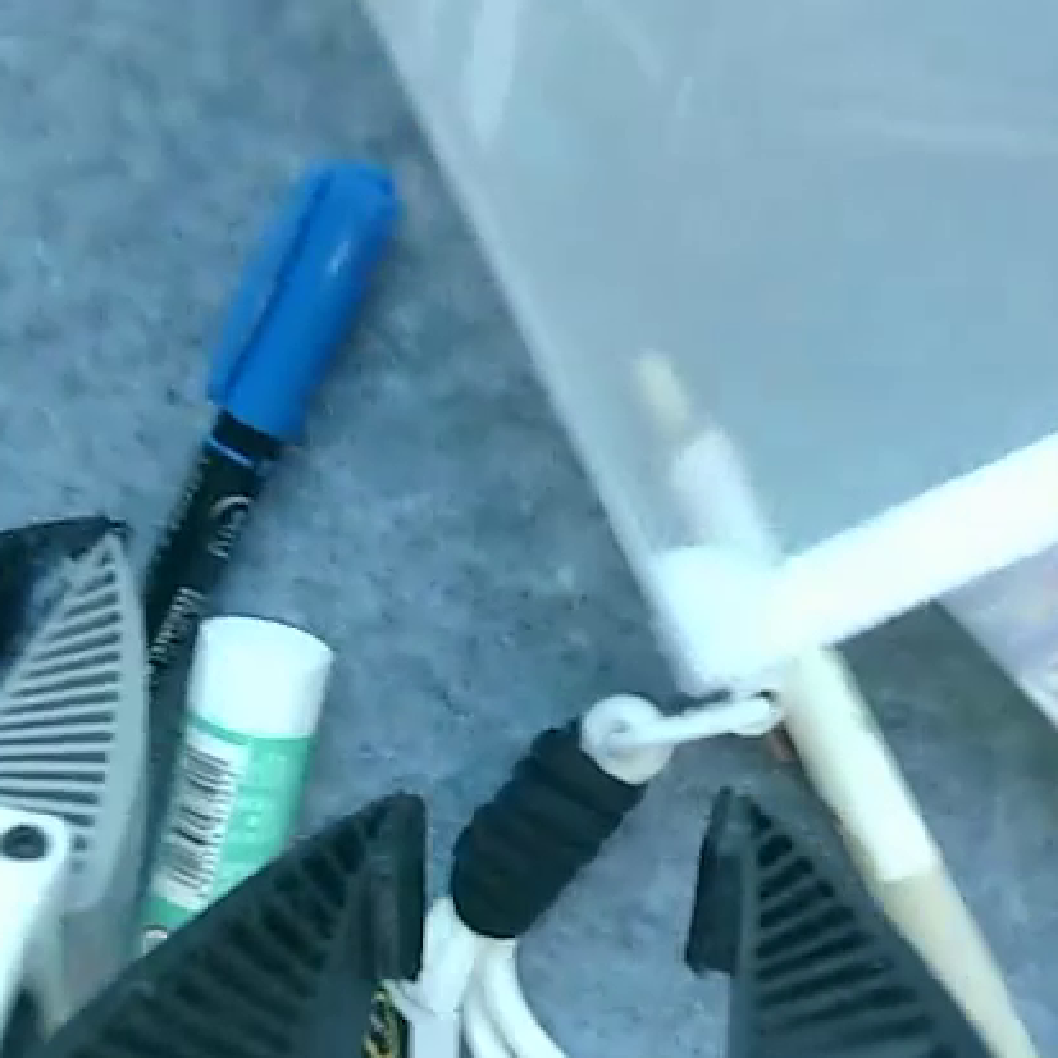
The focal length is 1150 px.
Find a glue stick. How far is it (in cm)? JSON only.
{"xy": [260, 672], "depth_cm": 17.2}
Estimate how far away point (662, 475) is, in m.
0.166
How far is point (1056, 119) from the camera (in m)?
0.147
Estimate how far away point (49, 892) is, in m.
0.127
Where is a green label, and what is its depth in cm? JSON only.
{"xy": [236, 782], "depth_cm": 17.3}
